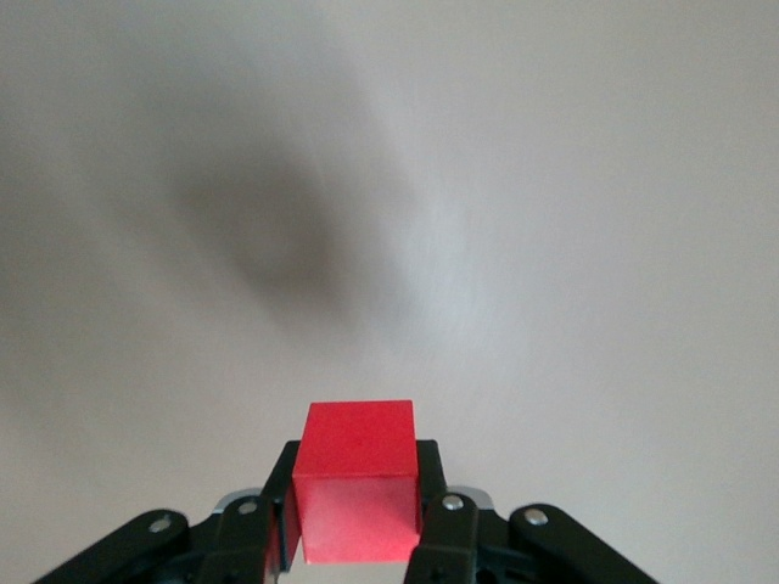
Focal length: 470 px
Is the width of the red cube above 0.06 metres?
No
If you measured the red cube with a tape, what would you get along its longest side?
0.047 metres
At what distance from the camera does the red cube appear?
0.126 metres
